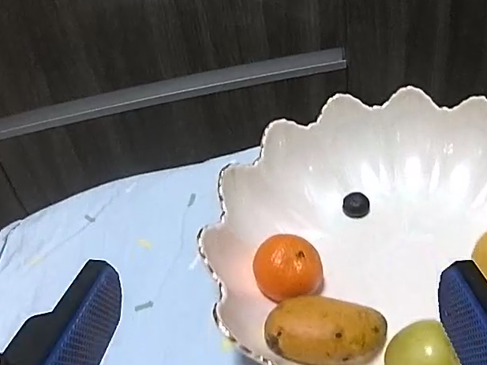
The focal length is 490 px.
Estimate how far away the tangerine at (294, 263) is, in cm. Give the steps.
True size ≈ 4.4 cm
Opposite edges: (253, 273), (319, 257)
Apparent size = √((319 - 253)² + (273 - 257)²) = 68 px
Depth = focal length · true size / apparent size = 490 · 4.4 / 68 = 31.7 cm
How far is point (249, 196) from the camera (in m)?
0.350
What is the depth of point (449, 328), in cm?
10.5
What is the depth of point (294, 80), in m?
0.736
